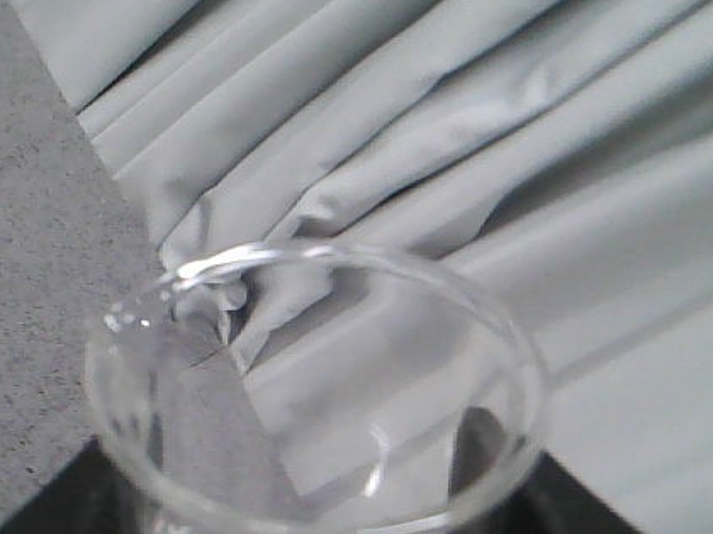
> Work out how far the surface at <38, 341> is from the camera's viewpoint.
47.1 centimeters
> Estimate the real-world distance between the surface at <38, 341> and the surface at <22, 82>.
21.6 centimeters
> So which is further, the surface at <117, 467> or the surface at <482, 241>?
the surface at <482, 241>
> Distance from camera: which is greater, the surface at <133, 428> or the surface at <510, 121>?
the surface at <510, 121>
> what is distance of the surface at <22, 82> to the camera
58.4 centimeters
